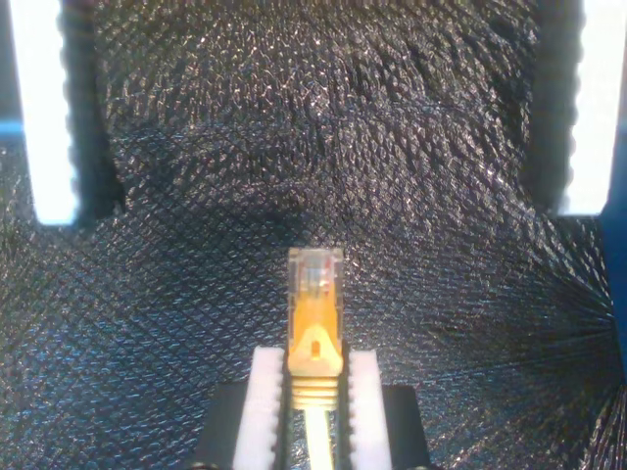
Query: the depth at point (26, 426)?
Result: Depth: 42.6 centimetres.
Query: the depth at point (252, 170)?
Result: Depth: 46.3 centimetres.
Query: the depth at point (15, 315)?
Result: Depth: 43.6 centimetres.
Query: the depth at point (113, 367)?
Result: Depth: 43.6 centimetres.
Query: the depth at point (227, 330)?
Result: Depth: 44.6 centimetres.
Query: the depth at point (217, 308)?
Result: Depth: 44.8 centimetres.
